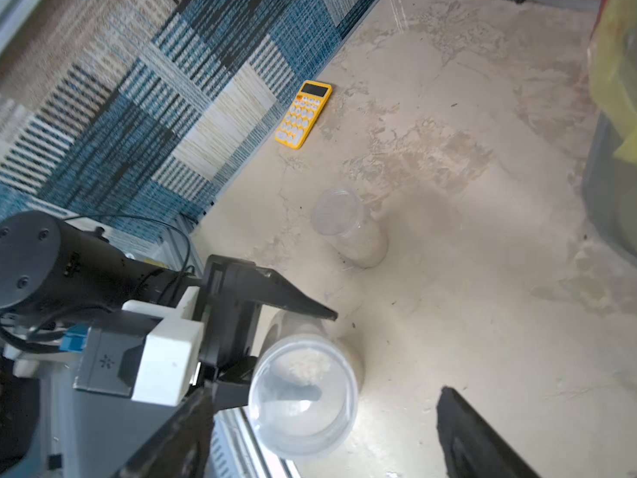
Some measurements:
the spot at (553, 192) depth from viewpoint ... 35.0 centimeters
lens-to-spot at (544, 19) distance ... 43.1 centimeters
the spot at (126, 134) camera range ... 59.9 centimeters
depth to the spot at (509, 67) ... 43.3 centimeters
camera depth of the spot at (235, 343) ... 23.1 centimeters
